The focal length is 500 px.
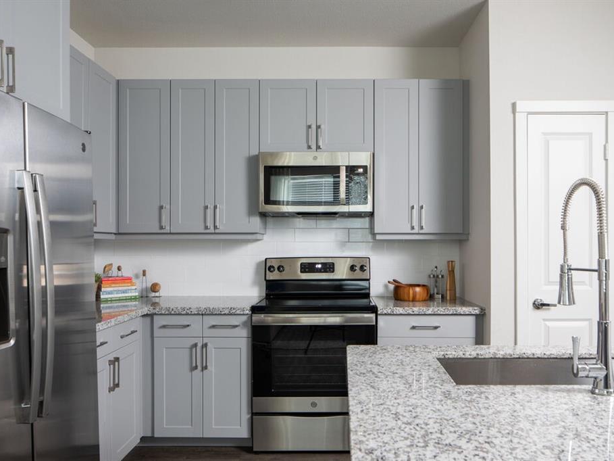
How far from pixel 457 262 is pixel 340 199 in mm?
1047

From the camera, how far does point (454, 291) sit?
3.51m

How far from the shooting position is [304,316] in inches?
120

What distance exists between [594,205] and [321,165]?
159 cm

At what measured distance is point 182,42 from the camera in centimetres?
359

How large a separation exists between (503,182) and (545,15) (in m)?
0.99

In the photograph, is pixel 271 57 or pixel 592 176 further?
pixel 271 57

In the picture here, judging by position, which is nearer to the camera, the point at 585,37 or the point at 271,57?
the point at 585,37

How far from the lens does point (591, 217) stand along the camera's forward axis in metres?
2.86

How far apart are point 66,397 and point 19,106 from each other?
3.35ft

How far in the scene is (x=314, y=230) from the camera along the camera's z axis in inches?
145

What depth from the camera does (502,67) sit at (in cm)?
293

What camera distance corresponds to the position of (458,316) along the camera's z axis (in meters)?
3.08

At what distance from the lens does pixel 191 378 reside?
3.12m

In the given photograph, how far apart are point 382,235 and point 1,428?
247 cm

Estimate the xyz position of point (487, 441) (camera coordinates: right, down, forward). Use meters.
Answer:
(0.33, 0.39, 0.93)

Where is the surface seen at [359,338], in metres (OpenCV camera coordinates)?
(0.31, 0.66, 3.06)

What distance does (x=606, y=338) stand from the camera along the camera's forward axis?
1.25m

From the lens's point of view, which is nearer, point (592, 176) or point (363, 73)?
point (592, 176)

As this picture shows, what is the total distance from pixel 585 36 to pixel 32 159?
2.94 meters

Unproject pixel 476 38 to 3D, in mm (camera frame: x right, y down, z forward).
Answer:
(1077, -1222, 3223)
